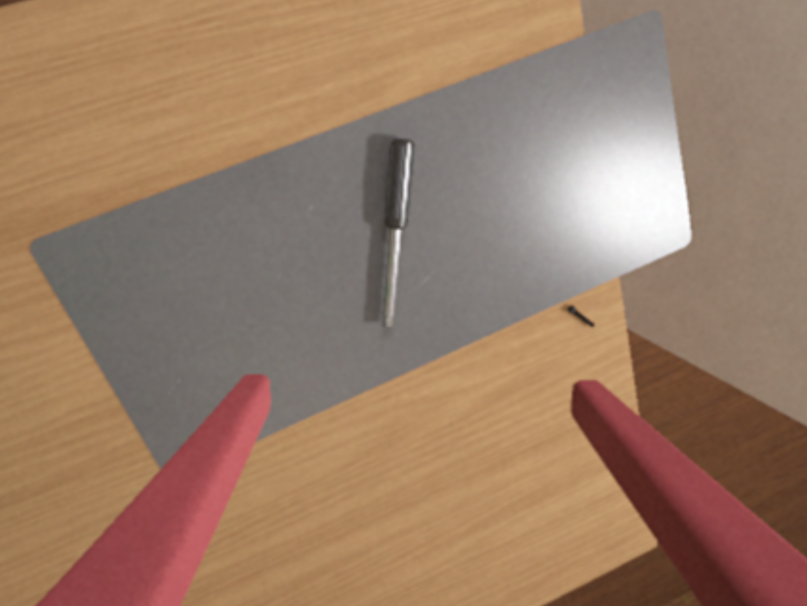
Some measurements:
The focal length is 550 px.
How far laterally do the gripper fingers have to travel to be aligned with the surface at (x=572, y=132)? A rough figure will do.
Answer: Right 0.15 m
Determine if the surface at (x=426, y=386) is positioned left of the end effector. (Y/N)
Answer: N
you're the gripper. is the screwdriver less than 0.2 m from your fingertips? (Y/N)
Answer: N
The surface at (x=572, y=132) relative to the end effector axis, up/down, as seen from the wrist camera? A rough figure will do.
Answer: Up 0.08 m
